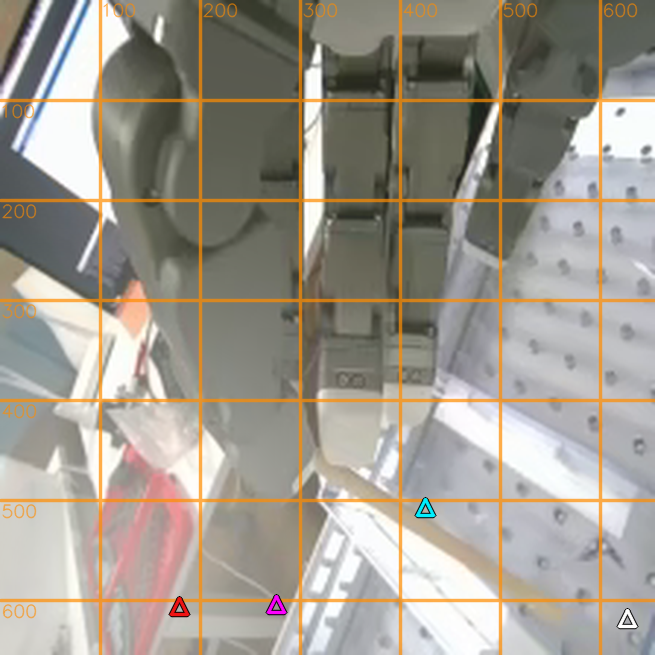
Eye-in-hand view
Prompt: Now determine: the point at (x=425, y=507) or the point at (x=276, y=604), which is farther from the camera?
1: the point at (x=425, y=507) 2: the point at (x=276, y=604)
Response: 2

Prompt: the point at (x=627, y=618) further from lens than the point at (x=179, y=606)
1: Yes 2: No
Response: 2

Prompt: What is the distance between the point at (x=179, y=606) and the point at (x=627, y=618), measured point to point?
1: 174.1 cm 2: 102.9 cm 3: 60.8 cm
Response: 3

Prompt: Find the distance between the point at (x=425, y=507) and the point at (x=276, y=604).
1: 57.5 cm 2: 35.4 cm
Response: 1

